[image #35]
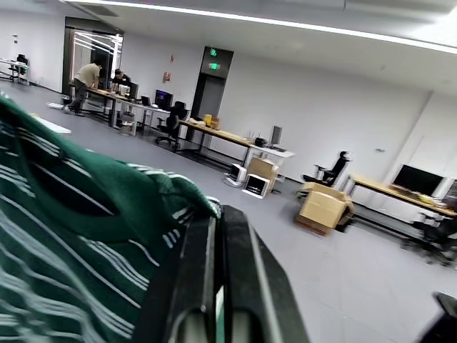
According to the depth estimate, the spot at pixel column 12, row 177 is twelve centimetres from the camera.
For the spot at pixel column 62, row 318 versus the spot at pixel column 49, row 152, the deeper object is the spot at pixel column 62, row 318.
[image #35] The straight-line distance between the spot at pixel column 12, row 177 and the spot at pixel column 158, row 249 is nine centimetres.
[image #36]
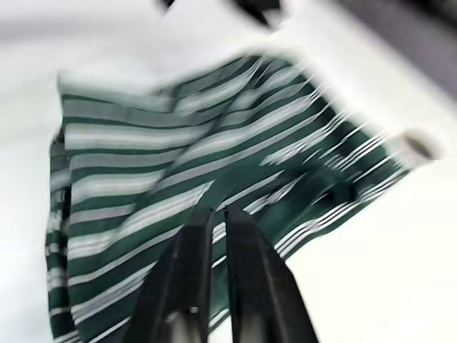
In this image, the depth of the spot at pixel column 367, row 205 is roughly twenty-two centimetres.
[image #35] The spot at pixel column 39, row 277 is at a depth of thirteen centimetres.
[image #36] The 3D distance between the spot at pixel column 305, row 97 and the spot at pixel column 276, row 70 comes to six centimetres.
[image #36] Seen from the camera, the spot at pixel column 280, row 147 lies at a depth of twenty-four centimetres.
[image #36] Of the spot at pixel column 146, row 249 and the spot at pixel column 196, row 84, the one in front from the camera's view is the spot at pixel column 146, row 249.
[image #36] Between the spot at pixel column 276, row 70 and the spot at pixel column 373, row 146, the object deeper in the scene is the spot at pixel column 276, row 70.
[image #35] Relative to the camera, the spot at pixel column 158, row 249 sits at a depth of eleven centimetres.
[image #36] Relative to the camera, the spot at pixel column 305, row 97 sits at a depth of twenty-seven centimetres.
